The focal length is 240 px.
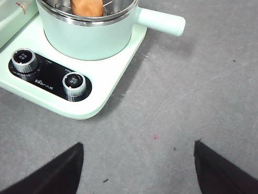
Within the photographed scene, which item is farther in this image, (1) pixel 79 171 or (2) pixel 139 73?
(2) pixel 139 73

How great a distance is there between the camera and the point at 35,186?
0.082 meters

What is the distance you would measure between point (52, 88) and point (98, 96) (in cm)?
7.0

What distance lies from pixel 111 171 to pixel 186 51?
296 millimetres

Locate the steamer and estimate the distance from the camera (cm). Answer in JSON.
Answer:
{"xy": [86, 35], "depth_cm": 34.5}

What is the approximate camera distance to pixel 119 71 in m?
0.398

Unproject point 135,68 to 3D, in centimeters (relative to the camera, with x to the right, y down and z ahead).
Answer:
(1.2, -5.6, 47.2)

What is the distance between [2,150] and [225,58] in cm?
45.5

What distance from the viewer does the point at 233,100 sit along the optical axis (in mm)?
464

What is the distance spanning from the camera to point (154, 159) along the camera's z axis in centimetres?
38.9

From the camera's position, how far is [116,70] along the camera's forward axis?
0.398 metres

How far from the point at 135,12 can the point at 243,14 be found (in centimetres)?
36.5

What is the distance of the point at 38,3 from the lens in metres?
0.345

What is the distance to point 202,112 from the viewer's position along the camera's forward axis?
17.45 inches

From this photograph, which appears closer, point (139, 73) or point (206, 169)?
point (206, 169)

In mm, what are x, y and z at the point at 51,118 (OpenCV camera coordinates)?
(-127, 35, 402)

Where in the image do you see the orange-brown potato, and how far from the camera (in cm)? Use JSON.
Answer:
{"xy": [85, 0], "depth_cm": 35.9}

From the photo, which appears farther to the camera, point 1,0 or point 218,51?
point 218,51

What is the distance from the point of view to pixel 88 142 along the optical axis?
39.0 cm
